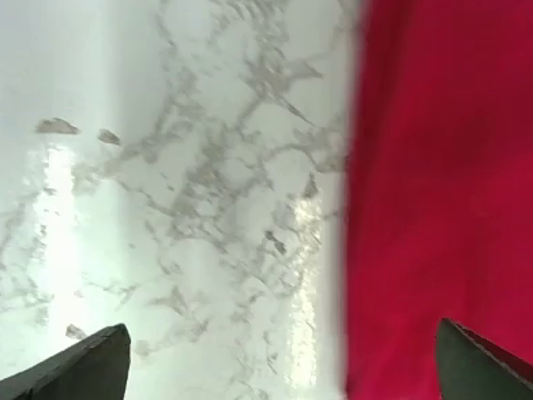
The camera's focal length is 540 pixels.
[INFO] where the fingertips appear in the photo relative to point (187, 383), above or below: Above
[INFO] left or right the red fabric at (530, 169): Right
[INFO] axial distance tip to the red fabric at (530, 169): 4.7 in
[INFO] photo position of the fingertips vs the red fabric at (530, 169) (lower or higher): Lower
